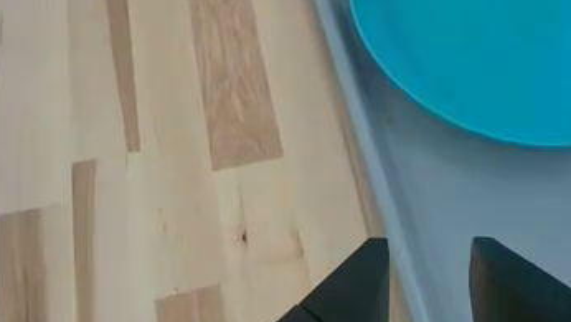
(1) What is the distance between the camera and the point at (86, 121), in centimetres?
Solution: approx. 39.0 centimetres
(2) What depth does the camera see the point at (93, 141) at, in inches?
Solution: approx. 15.0 inches
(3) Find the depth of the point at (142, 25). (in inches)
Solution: approx. 16.6 inches
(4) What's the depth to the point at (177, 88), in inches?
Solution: approx. 15.5 inches
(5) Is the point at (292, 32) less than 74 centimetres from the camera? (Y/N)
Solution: Y
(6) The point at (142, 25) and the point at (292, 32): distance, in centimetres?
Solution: approx. 11.1 centimetres
